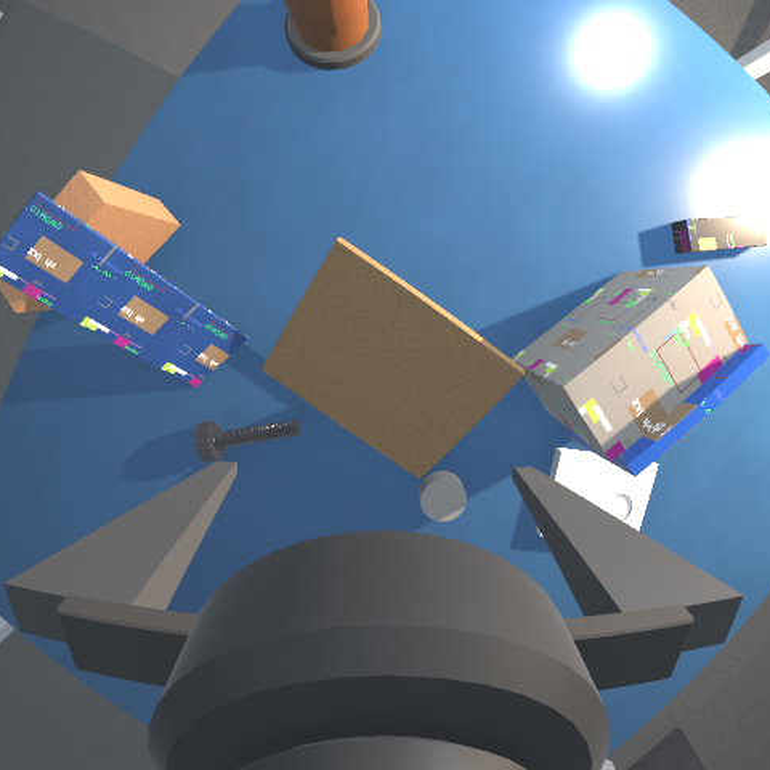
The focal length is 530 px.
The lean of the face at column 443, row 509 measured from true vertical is 90°.
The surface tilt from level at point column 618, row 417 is 0°.
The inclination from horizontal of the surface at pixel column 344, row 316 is 26°.
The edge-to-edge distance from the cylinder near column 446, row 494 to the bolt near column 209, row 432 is 0.122 m.
